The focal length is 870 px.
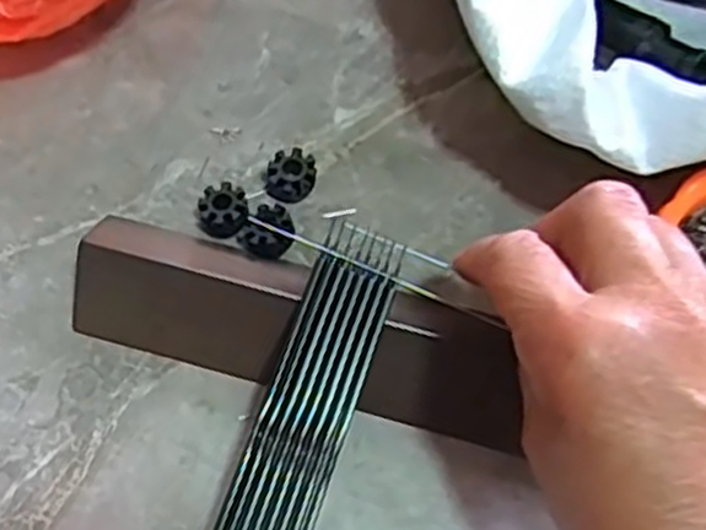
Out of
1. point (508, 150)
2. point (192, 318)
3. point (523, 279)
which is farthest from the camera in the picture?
point (508, 150)

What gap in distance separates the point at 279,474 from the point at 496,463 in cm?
8.3

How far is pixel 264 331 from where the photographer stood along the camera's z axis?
320 millimetres

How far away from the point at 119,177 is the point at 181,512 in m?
0.14

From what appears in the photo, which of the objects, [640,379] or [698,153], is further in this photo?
[698,153]

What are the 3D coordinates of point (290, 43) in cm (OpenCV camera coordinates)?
(-2.9, -9.2, 38.7)

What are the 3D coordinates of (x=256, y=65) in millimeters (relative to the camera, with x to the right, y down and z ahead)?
(-42, -83, 380)

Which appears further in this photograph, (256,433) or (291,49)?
(291,49)

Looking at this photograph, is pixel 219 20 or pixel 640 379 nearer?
pixel 640 379

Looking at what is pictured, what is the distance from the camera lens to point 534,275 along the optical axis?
0.840 feet

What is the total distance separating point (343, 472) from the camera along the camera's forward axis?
1.020 ft

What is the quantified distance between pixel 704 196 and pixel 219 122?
0.611ft

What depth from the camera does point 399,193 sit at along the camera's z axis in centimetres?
36.3

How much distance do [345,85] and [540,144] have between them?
82 millimetres

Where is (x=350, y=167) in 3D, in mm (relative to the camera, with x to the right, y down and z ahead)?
(-3, -38, 365)

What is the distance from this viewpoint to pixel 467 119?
0.38 metres

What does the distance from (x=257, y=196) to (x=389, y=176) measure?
5.5 cm

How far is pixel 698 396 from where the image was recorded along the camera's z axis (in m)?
0.23

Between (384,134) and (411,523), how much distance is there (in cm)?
15.9

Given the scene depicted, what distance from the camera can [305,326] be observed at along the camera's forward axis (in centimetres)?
30.0

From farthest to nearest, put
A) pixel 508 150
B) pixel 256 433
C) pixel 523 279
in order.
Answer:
pixel 508 150 → pixel 256 433 → pixel 523 279

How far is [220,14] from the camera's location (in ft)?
1.28

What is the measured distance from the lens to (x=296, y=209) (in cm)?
35.3
